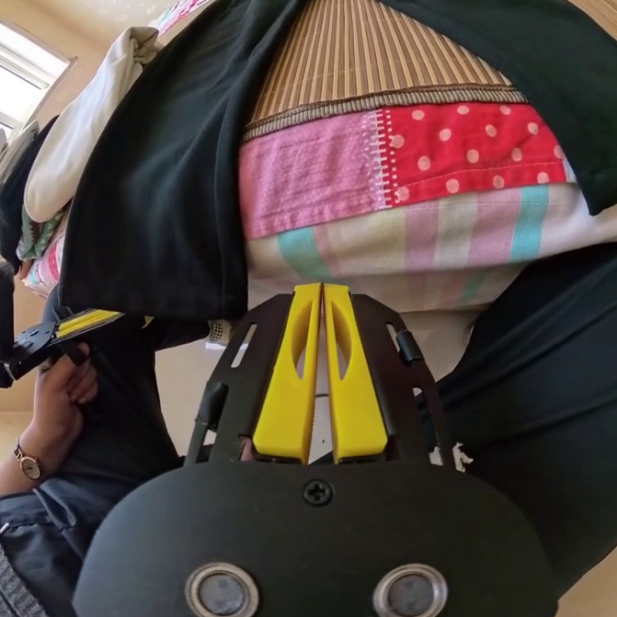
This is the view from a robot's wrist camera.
Prompt: Depth of the surface at <266, 157> from the viewer?
(A) 6 inches (B) 3 inches
Response: (A) 6 inches

Prompt: For this image, determine the depth of the surface at <307, 321>.
(A) 4 inches (B) 7 inches
Response: (A) 4 inches

Prompt: The surface at <279, 170> — depth?
(A) 2 inches (B) 11 inches (C) 4 inches (D) 6 inches
Response: (D) 6 inches

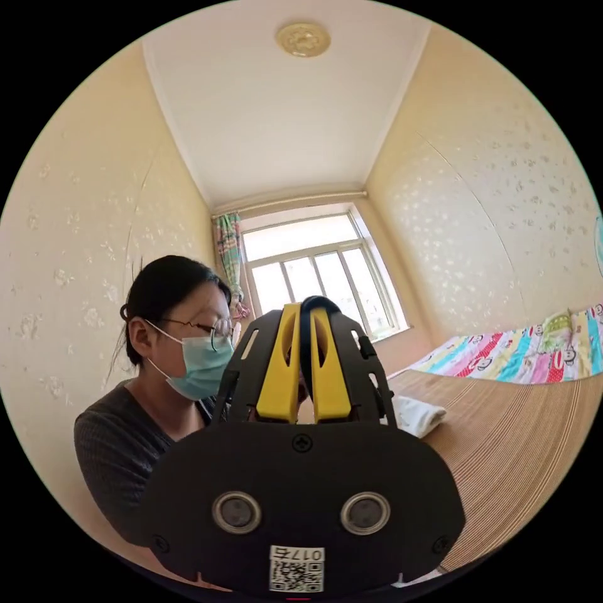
Prompt: Depth of the surface at <329, 223> from the viewer?
(A) 104 inches (B) 59 inches (C) 185 inches (D) 329 inches
Response: (A) 104 inches

Prompt: For this image, determine the depth of the surface at <399, 249>.
(A) 148 inches (B) 86 inches
Response: (B) 86 inches

Prompt: The surface at <247, 249> — depth?
(A) 99 inches (B) 37 inches (C) 60 inches (D) 22 inches
Response: (A) 99 inches

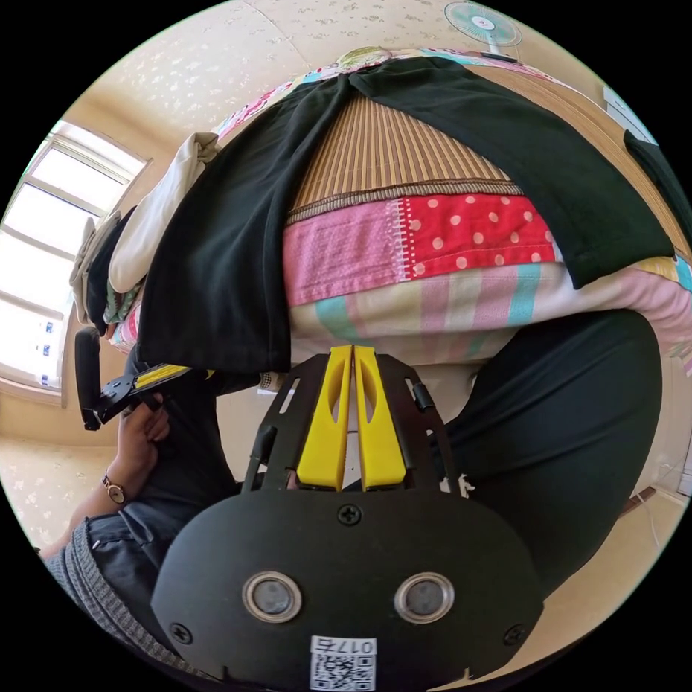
Prompt: Depth of the surface at <428, 416> from the viewer?
(A) 3 inches (B) 2 inches
Response: (A) 3 inches

Prompt: For this image, determine the depth of the surface at <275, 414>.
(A) 2 inches (B) 3 inches
Response: (B) 3 inches

Prompt: The surface at <282, 315> — depth?
(A) 4 inches (B) 7 inches (C) 2 inches (D) 1 inch
Response: (B) 7 inches

